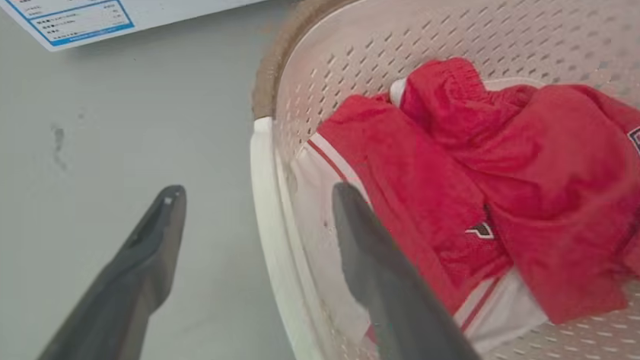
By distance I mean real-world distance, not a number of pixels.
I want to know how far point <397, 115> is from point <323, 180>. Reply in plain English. Roughly 7.6 cm in a straight line.
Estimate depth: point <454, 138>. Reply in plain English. Point <454, 138> sits about 28.7 cm away.
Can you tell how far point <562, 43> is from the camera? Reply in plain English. I'd say 29.7 cm.
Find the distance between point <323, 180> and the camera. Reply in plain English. About 29.3 cm from the camera.
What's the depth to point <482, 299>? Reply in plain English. I'd estimate 28.9 cm.
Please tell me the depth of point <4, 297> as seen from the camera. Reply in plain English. Its depth is about 29.4 cm.
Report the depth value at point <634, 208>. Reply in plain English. Estimated at 26.8 cm.
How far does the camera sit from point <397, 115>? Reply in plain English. Looks like 29.9 cm.
